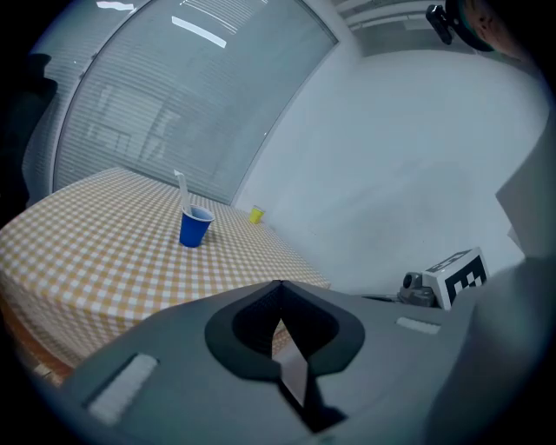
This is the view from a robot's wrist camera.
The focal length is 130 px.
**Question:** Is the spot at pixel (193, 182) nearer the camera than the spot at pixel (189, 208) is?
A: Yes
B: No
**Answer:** B

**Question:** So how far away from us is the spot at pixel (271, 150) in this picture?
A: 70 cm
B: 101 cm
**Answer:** A

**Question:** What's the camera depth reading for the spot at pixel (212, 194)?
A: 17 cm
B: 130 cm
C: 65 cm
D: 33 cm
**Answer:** C

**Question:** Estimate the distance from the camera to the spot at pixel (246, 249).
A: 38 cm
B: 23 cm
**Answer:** A

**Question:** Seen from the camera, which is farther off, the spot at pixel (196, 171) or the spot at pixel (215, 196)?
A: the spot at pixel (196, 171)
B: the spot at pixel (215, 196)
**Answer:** B

